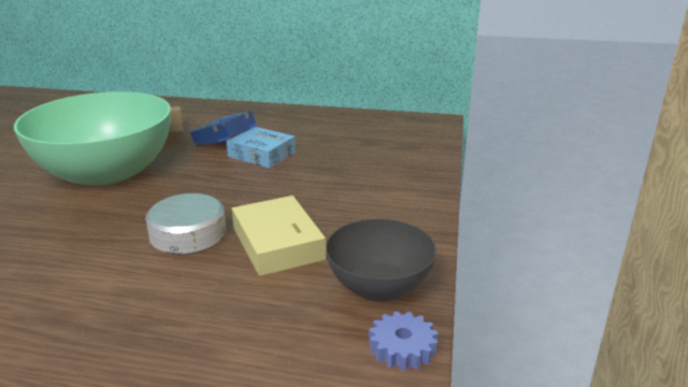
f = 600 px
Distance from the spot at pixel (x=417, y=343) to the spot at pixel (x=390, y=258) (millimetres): 137
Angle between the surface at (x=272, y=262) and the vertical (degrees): 0
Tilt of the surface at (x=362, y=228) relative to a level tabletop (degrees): 77
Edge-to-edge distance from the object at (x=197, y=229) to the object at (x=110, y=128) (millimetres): 98
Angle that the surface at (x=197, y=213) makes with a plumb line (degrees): 90
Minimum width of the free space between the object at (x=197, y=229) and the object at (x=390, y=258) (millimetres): 136
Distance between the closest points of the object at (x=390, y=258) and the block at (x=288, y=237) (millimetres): 19
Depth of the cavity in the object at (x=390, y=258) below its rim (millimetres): 41
